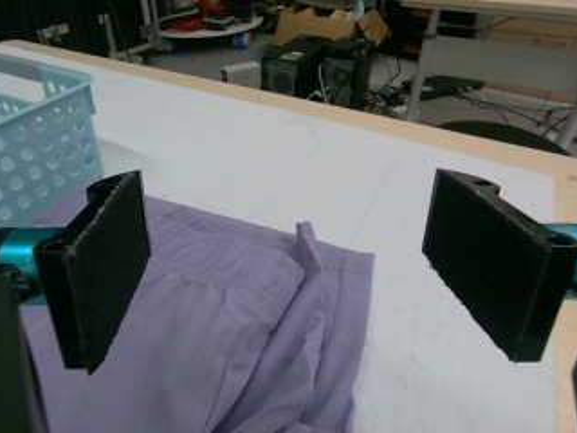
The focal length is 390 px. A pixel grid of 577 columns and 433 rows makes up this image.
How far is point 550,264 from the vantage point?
7.3 cm

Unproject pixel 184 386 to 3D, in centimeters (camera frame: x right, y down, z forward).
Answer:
(-5.0, 8.2, 18.4)

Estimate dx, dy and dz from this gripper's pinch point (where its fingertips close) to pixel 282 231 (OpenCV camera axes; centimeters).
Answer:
(-0.4, 0.4, 16.4)

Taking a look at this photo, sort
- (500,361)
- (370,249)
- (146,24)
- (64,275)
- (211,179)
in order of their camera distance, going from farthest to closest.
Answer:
(146,24), (211,179), (370,249), (500,361), (64,275)

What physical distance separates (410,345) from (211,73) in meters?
2.42

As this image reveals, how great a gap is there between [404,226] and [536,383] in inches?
4.86

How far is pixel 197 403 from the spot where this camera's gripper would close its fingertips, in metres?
0.11

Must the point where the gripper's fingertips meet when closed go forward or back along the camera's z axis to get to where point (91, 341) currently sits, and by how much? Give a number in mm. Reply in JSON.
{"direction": "back", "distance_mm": 39}

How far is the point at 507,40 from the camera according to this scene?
2051mm

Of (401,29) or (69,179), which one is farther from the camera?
(401,29)

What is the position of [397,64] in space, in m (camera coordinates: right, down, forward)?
(0.678, -0.958, 2.519)

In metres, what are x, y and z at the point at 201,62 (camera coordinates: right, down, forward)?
(-0.577, -1.013, 2.527)

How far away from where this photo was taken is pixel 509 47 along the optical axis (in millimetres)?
1566

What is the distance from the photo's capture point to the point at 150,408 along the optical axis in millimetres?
177

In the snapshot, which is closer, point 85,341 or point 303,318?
point 85,341

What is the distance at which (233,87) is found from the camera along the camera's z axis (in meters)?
0.51

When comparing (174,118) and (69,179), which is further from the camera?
(174,118)

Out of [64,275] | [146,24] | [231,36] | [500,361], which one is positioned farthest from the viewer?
[231,36]

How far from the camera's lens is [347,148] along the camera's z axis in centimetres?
37.6

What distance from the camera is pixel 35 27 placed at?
1.56m

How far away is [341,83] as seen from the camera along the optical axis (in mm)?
1708

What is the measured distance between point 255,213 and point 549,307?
0.23 metres

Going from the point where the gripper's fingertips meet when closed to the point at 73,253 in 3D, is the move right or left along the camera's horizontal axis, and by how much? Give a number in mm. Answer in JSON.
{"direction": "left", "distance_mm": 38}

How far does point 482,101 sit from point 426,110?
346mm

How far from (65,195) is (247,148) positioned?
0.16 metres

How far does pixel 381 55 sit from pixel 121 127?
8.354 feet

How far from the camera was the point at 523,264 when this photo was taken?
3.07 inches
